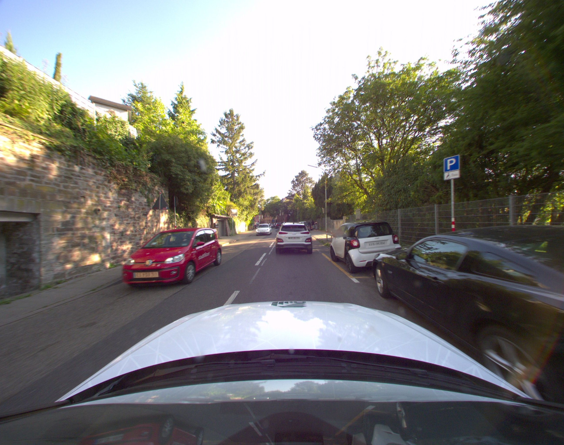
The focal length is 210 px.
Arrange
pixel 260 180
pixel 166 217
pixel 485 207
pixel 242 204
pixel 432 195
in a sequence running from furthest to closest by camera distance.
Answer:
pixel 260 180 > pixel 242 204 > pixel 166 217 > pixel 432 195 > pixel 485 207

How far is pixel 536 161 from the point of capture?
5170 millimetres

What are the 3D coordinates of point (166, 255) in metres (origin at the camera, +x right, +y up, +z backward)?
(-3.17, -0.90, -5.60)

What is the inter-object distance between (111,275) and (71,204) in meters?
2.34

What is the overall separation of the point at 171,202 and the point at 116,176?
588 centimetres

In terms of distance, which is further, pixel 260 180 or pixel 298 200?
pixel 298 200

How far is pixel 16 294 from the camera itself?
5.54m

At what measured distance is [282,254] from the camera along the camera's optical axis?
10.1 meters

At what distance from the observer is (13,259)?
5.55m

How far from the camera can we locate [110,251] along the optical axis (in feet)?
24.8

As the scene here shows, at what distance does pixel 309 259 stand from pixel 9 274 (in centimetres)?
888

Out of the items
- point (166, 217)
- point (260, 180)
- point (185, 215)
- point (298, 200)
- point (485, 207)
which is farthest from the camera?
point (298, 200)

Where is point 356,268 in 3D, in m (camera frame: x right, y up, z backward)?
(2.18, -1.44, -6.51)

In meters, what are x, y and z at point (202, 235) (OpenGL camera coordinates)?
(-3.00, -0.50, -7.61)

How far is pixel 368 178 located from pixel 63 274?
62.0 ft

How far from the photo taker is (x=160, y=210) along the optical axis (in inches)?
385

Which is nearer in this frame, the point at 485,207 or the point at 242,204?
the point at 485,207

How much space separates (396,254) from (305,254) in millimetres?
6877

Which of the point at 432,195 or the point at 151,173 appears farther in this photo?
the point at 151,173

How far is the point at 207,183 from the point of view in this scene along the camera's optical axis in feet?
43.9

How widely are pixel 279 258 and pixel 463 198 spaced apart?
707 centimetres

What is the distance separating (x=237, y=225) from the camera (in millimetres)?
31450

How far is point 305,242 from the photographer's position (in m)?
9.81
